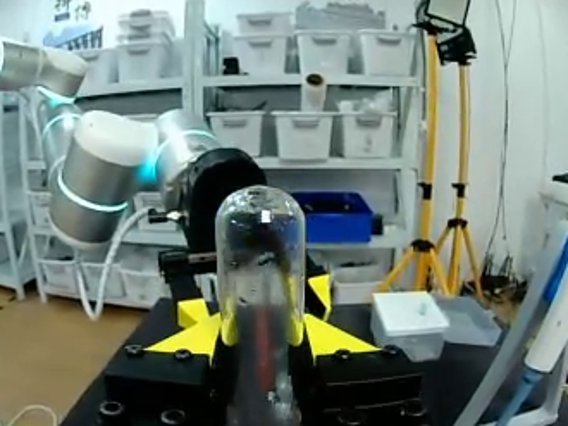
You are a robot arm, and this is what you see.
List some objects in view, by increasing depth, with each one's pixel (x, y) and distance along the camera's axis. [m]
- white storage bin: [382, 52], 1.668 m
- white storage bin: [300, 137], 1.705 m
- white storage bin: [326, 54], 1.733 m
- white storage bin: [365, 135], 1.733 m
- blue plastic bin: [331, 216], 1.758 m
- white storage bin: [255, 23], 1.804 m
- white storage bin: [135, 26], 1.810 m
- white storage bin: [257, 54], 1.821 m
- white storage bin: [238, 130], 1.824 m
- white storage bin: [145, 61], 1.863 m
- white storage bin: [145, 288], 1.948 m
- white storage bin: [38, 200], 1.959 m

